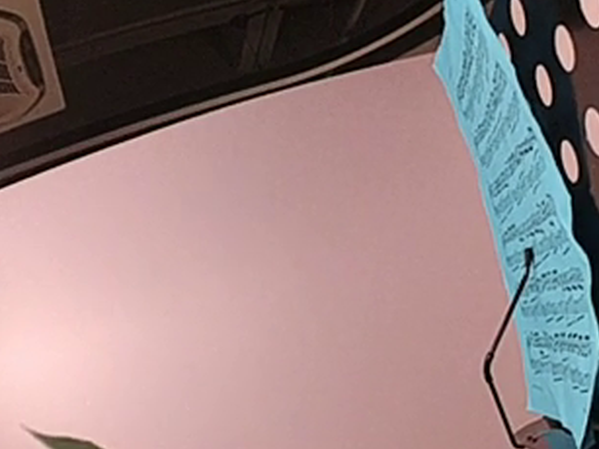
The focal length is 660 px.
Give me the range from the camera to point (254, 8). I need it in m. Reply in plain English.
The camera sees point (254, 8) at a depth of 3.200 m.

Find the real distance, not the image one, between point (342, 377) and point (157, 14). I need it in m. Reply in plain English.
The estimated distance from point (157, 14) to point (342, 377) is 2.535 m.

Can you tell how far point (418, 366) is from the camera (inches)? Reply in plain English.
Seen from the camera, point (418, 366) lies at a depth of 33.9 in.

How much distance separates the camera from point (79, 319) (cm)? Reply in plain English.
Point (79, 319) has a depth from the camera of 80.7 cm.

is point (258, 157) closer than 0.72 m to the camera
nope

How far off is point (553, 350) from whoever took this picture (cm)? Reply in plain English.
Relative to the camera, point (553, 350) sits at a depth of 40.5 cm.

